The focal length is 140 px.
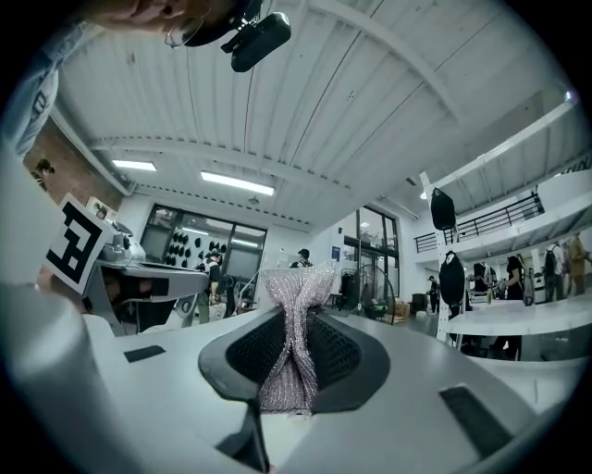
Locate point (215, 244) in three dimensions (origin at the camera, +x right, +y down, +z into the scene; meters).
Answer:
(-2.094, 0.183, 3.262)

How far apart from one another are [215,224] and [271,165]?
2423 mm

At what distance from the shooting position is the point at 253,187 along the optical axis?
2013 mm

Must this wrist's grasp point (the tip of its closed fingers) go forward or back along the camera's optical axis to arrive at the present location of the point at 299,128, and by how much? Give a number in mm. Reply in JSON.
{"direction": "forward", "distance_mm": 1311}

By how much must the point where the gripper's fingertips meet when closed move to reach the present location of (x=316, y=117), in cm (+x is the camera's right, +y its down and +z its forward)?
(22.2, -140.4, 115.4)

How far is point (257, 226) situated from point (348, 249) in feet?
9.707

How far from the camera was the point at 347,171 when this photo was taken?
2.000m

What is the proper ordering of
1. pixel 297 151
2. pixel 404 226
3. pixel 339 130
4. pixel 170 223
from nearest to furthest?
pixel 339 130
pixel 297 151
pixel 170 223
pixel 404 226

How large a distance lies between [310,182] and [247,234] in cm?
229.0

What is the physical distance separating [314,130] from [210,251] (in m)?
3.396

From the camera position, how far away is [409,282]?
4409mm

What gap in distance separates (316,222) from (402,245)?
3.993 m

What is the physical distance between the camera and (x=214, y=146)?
1.677 m

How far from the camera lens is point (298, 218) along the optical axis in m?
3.700

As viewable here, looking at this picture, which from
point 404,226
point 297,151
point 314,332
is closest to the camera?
point 314,332

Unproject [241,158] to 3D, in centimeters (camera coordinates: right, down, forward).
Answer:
(-81.6, -115.7, 179.5)

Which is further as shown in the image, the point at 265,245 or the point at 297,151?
the point at 265,245

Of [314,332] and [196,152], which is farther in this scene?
[196,152]

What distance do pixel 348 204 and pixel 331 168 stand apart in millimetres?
831

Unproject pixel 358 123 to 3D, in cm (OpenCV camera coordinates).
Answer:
(69.2, -130.1, 124.5)

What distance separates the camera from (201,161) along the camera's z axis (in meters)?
1.956

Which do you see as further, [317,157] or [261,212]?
[261,212]

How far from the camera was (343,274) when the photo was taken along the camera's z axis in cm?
397.4

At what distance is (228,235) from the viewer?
11.249 ft

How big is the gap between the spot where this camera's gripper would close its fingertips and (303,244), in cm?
373.7

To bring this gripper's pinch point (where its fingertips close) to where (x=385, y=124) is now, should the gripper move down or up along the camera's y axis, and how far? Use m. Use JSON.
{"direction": "up", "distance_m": 1.337}

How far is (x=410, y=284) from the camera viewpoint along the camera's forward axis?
14.411ft
